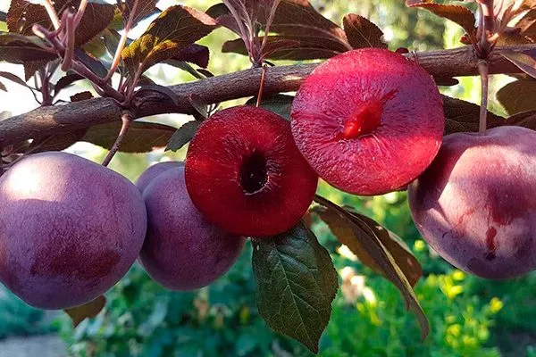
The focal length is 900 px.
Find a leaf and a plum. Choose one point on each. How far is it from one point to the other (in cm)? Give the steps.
Leaf: at (377, 253), depth ≈ 32.6 cm
Plum: at (368, 121), depth ≈ 27.5 cm
Gap in the image plane ≈ 4.6 cm
Depth gap = 32.6 − 27.5 = 5.1 cm
Distance = √(gap in the image plane² + depth gap²) = √(4.6² + 5.1²) = 6.9 cm
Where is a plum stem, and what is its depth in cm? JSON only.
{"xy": [483, 95], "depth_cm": 28.8}
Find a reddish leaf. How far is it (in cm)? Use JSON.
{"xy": [167, 37], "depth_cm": 31.3}
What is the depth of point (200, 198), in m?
0.289
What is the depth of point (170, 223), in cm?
30.6
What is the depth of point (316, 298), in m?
0.301
